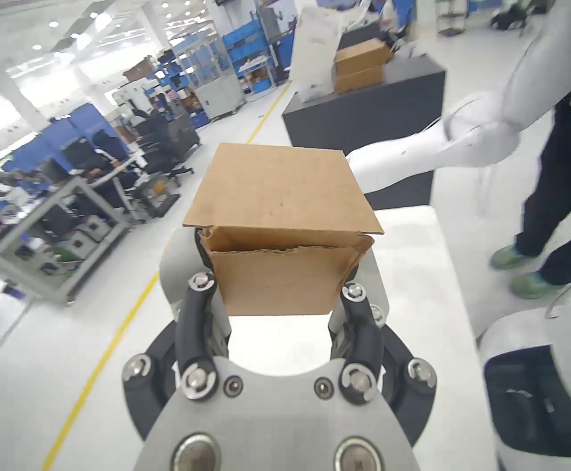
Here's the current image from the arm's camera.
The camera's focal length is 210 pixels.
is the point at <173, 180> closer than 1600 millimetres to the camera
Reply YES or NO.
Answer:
NO
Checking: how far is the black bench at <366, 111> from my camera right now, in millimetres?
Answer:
984 millimetres
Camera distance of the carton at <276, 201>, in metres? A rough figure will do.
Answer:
0.10 metres
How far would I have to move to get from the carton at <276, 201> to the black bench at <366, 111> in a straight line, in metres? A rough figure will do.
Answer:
1.14 metres
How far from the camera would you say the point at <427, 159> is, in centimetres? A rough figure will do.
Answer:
41 centimetres
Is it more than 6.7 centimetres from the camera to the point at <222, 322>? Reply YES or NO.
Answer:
YES
